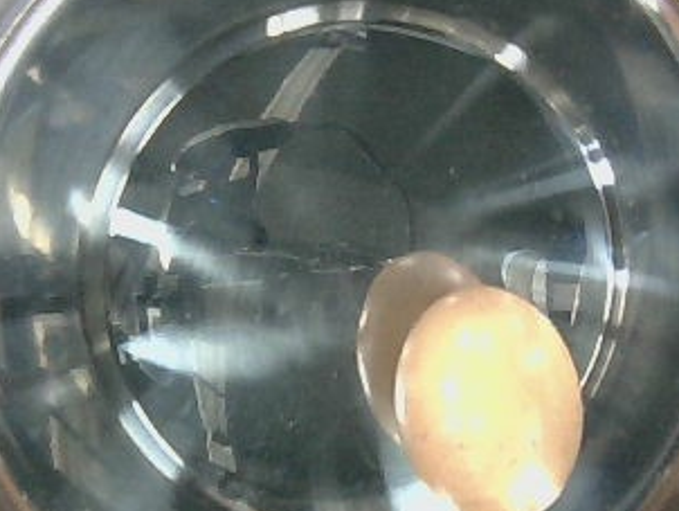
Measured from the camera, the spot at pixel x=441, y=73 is 25.9 centimetres away.
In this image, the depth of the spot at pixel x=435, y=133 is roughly 26.1 centimetres.
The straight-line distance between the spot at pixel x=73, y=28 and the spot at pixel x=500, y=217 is 11.2 centimetres.
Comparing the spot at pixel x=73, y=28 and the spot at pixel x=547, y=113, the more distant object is the spot at pixel x=547, y=113.
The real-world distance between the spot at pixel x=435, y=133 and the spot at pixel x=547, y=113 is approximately 2.9 centimetres.
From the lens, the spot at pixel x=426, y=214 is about 26.3 centimetres away.
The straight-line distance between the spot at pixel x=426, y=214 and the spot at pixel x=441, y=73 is 3.5 centimetres.
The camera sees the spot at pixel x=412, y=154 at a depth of 26.1 centimetres.
